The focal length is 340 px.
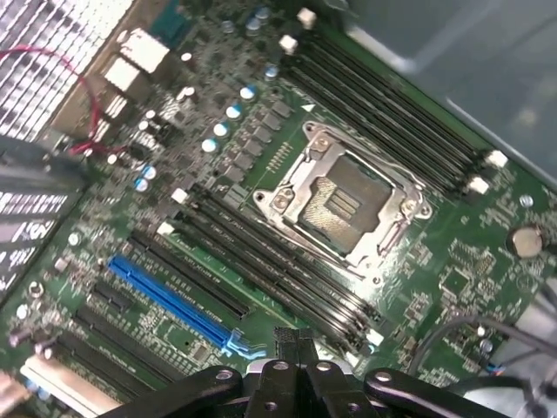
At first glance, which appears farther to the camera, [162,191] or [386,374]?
[162,191]

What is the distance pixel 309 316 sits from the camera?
0.738ft

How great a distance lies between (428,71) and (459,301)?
151mm

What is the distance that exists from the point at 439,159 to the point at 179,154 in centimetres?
17.0

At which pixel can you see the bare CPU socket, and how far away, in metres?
[344, 204], 0.224 metres

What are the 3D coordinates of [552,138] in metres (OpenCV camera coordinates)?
(0.153, -0.042, 0.189)

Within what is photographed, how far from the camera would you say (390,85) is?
8.68 inches

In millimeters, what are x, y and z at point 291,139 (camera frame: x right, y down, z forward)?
(9, -48, 225)

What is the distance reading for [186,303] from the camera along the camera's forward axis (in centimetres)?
22.2

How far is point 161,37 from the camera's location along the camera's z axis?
214mm

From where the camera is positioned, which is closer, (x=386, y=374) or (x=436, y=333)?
(x=386, y=374)

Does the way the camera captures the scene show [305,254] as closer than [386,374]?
No

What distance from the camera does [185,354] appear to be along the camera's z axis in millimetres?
225

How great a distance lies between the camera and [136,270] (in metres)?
0.215

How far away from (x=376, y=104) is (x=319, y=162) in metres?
0.054

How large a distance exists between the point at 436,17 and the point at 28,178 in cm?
22.0

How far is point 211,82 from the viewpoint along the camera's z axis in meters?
0.223

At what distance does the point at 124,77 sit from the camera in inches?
7.65
